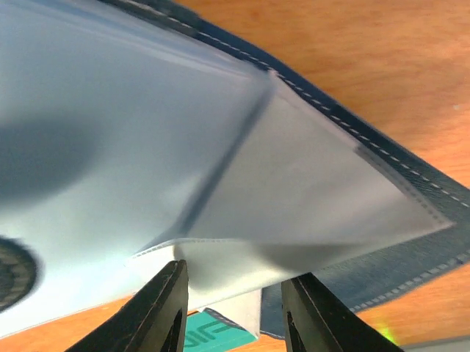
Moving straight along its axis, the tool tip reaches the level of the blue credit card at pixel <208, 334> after 4.3 cm.
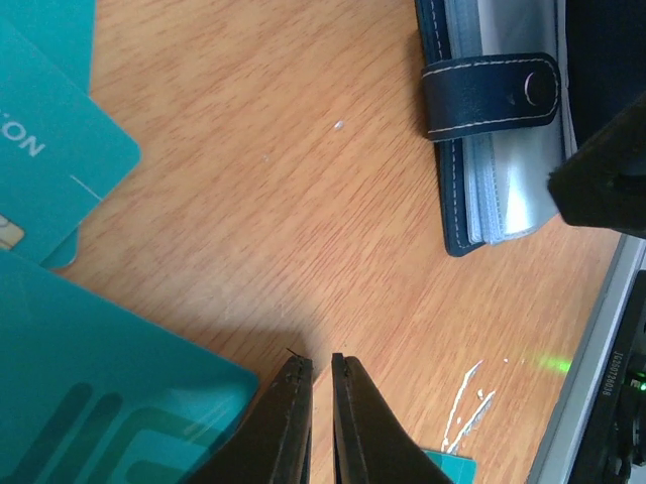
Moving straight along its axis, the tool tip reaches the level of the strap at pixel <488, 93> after 4.9 cm.
